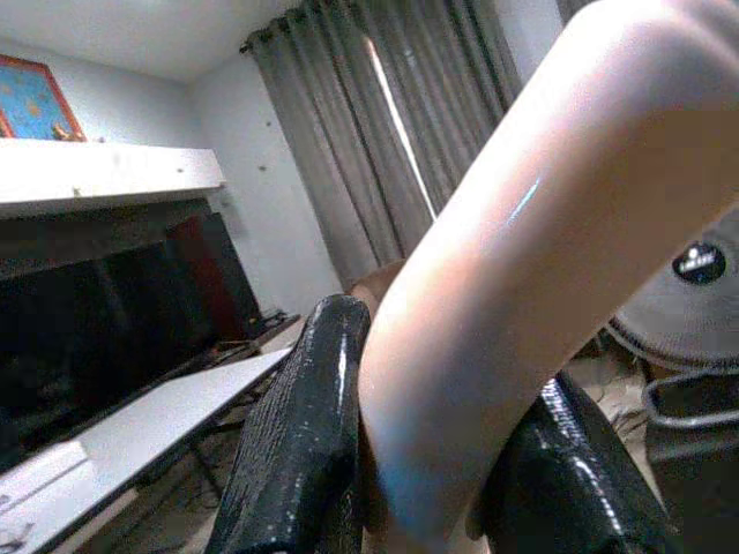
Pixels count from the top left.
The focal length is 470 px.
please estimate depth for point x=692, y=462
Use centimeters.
Close to 84.6 centimeters.
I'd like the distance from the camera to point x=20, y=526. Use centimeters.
I'd say 83.0 centimeters.
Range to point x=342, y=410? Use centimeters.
About 5.6 centimeters from the camera.
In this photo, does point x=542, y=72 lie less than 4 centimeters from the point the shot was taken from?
No
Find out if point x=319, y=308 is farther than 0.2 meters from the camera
No
